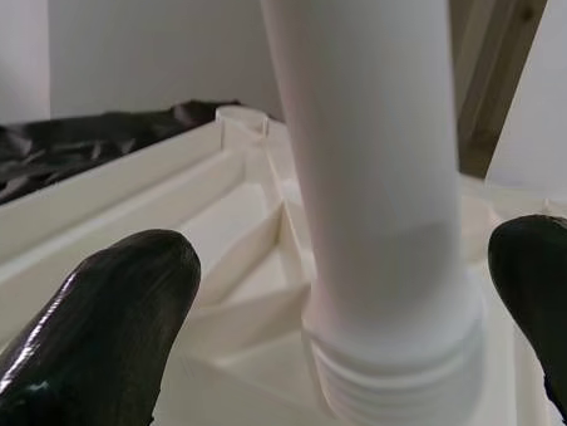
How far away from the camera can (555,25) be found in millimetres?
382

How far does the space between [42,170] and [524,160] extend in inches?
15.98

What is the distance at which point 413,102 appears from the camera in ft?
0.278

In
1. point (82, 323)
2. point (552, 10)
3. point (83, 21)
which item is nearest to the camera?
point (82, 323)

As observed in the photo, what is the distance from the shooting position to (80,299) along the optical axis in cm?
7.1

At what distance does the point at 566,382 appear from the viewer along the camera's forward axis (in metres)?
0.079

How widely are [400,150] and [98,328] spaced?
5.5 centimetres

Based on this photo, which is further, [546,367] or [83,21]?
[83,21]

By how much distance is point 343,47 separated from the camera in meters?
0.080

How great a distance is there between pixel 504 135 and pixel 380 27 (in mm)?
378

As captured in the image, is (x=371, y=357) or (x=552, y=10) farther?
(x=552, y=10)

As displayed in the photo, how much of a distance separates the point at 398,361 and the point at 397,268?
1.9 centimetres

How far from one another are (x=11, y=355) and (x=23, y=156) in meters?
0.450

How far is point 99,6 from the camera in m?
0.892

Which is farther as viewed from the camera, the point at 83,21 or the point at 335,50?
the point at 83,21

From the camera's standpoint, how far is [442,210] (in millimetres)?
94

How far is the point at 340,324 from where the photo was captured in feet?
0.342

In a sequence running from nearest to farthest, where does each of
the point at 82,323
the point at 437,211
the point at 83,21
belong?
1. the point at 82,323
2. the point at 437,211
3. the point at 83,21

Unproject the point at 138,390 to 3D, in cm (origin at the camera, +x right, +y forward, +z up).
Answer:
(-2.1, 7.4, -2.5)

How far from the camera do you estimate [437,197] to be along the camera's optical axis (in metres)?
0.093

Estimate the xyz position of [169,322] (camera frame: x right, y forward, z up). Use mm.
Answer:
(-19, 86, -18)

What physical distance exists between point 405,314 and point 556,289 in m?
0.028

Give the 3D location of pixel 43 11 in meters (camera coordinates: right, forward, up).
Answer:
(-0.408, 0.860, 0.342)
